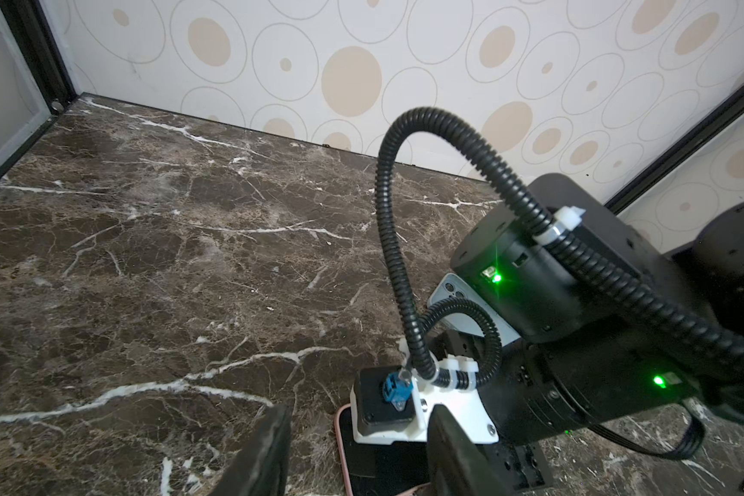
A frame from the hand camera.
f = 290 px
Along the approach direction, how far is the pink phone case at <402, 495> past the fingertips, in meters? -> 0.072 meters.
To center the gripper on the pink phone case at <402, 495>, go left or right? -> Right.
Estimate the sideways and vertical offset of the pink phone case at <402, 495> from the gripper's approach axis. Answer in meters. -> 0.040 meters right; 0.189 meters down.
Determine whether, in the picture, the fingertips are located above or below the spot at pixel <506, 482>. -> Above.
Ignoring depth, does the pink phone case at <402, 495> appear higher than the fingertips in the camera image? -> No.
